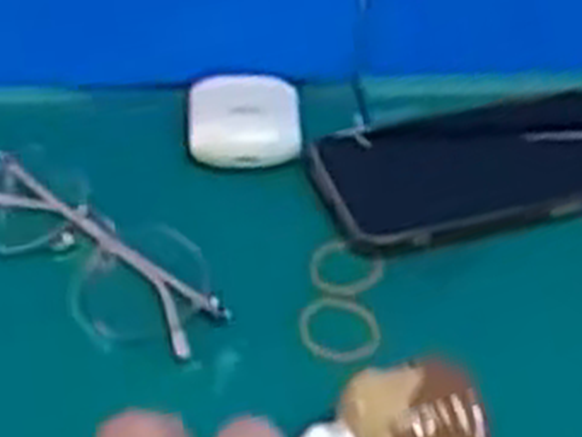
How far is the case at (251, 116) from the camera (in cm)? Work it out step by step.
Edge pixels: (186, 122), (301, 122)
Physical size ≈ 5.0 cm
Apparent size = 301 - 186 = 115 px
Focal length ≈ 1320 px
Depth = focal length × physical size / apparent size = 1320 × 5.0 / 115 = 57.4 cm
